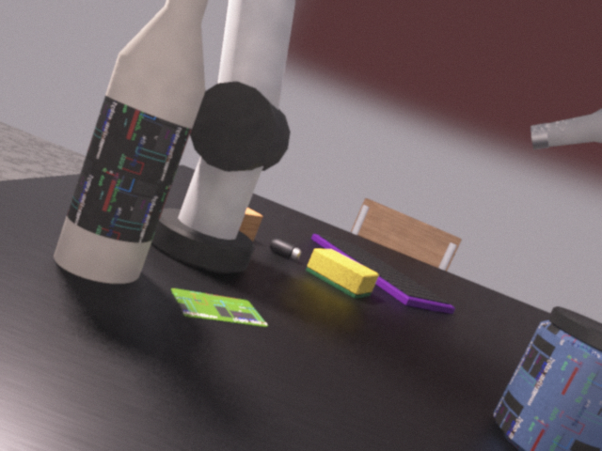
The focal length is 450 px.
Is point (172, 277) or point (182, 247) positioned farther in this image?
point (182, 247)

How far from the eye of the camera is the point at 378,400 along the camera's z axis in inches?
15.02

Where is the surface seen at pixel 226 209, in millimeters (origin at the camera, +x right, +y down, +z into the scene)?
(-89, -20, 536)

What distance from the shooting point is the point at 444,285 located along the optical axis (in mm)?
1089

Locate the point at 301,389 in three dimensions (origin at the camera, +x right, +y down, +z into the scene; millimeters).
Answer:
(0, 127, 349)

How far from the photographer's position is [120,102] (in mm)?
364

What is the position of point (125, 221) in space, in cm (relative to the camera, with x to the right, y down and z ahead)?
(-14.9, -0.4, 38.3)

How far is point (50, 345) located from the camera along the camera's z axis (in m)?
0.281

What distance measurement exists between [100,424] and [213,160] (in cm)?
32.6

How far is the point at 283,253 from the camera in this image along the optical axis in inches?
28.47

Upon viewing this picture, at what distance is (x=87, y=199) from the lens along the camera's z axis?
37.7 cm

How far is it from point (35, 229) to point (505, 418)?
18.85 inches

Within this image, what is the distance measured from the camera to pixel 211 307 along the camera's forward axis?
42.7cm

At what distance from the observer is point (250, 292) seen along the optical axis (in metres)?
0.511

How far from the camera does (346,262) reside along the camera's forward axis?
689mm

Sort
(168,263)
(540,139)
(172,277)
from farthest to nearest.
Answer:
(540,139)
(168,263)
(172,277)

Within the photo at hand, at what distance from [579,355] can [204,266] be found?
1.231 feet

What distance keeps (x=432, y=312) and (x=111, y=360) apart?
1.940ft

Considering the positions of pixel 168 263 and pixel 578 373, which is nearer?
pixel 578 373

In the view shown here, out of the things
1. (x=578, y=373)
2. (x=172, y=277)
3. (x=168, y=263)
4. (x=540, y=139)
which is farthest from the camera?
(x=540, y=139)

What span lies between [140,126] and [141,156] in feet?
0.080

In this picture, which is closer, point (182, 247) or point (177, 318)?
point (177, 318)

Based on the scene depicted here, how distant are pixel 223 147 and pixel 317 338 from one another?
232 mm
